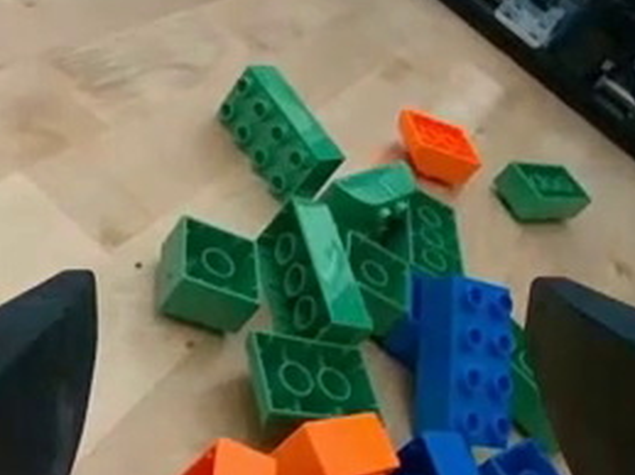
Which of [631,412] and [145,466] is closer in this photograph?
[631,412]

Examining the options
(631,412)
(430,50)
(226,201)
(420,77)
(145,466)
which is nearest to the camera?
(631,412)

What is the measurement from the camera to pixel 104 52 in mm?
379

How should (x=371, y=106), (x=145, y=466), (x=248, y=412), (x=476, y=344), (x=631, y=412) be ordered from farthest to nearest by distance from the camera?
(x=371, y=106), (x=476, y=344), (x=248, y=412), (x=145, y=466), (x=631, y=412)

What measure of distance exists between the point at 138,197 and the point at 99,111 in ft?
0.167

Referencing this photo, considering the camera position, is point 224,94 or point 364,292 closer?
point 364,292

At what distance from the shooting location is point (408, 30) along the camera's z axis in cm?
64.8

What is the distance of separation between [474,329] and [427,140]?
164 millimetres

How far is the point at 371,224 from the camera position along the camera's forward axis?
0.365m

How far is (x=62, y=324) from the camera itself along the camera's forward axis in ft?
0.286

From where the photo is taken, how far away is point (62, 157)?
313 mm

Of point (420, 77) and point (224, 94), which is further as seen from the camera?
point (420, 77)

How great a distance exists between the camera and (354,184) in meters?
0.365

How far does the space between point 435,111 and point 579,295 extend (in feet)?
1.553

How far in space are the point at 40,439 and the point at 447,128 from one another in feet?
1.403

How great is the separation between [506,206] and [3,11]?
0.325 meters

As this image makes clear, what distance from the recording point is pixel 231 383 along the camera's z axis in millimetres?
289

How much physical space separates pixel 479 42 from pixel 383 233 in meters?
0.402

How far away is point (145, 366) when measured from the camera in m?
0.271

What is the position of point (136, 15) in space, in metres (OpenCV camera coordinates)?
(-0.099, -0.121, 0.419)

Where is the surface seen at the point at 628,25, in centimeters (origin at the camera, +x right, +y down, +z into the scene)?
(27.0, -18.6, 70.8)

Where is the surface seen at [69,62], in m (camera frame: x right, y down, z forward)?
(-0.116, -0.082, 0.358)

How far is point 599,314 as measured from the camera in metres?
0.094
